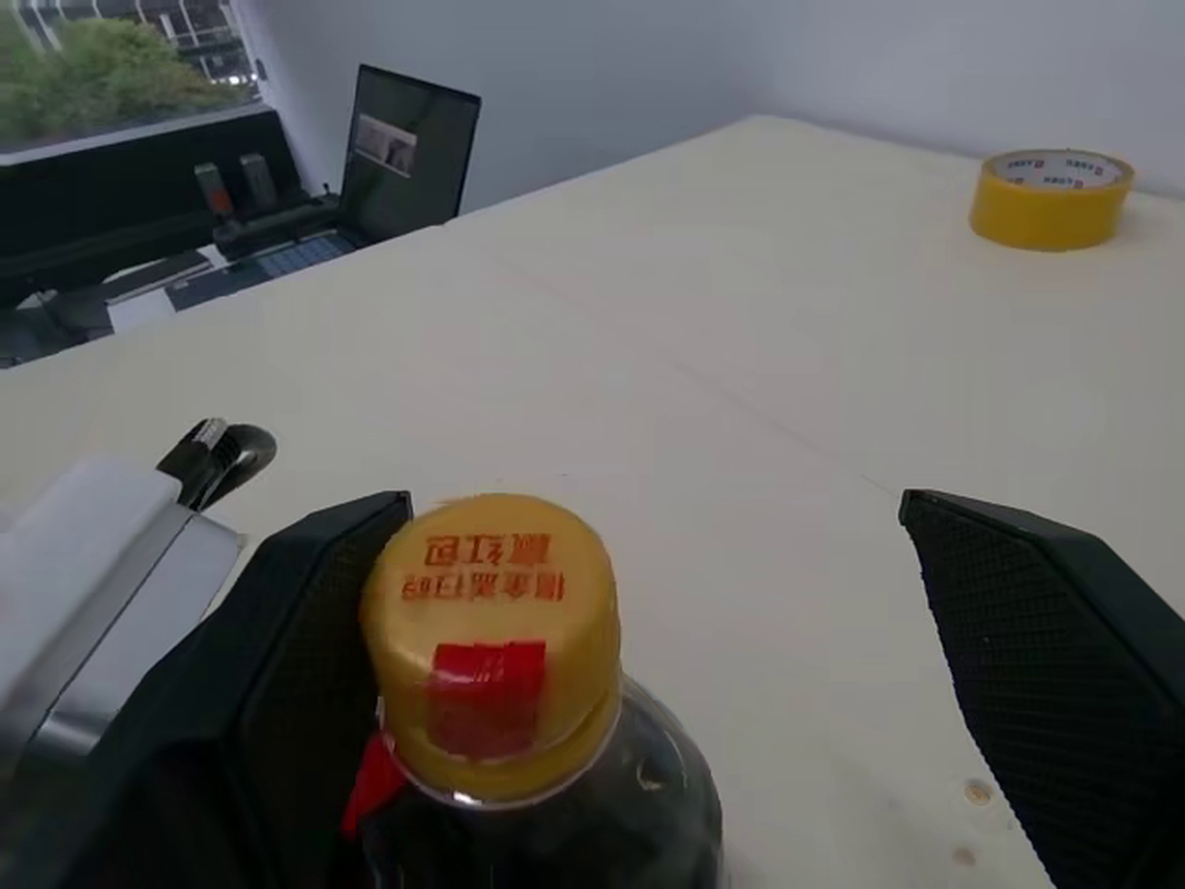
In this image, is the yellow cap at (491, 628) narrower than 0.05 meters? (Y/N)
Y.

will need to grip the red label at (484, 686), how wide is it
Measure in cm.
1.1 centimeters.

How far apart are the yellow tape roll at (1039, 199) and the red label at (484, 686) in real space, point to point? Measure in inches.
20.4 inches.

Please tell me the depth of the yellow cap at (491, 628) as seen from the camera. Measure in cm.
7.5 centimeters.

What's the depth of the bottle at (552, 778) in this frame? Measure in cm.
7.9 centimeters.

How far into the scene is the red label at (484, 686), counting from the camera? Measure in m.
0.071 meters.

